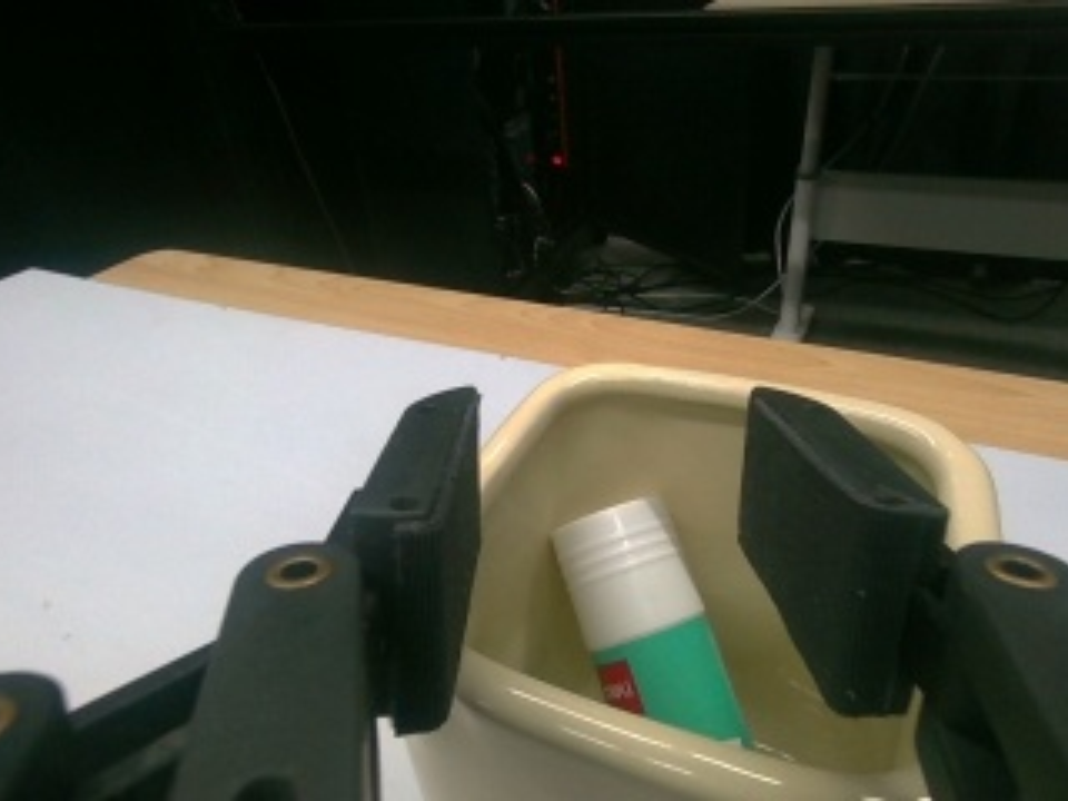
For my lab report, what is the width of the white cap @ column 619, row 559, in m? Best guess: 0.023 m.
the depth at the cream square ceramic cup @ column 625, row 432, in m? About 0.149 m.
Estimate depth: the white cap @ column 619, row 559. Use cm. I'd estimate 14.1 cm.
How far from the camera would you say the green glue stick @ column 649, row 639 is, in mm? The depth is 135 mm.
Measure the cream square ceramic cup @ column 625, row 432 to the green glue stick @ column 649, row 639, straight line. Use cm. Looks like 4.0 cm.
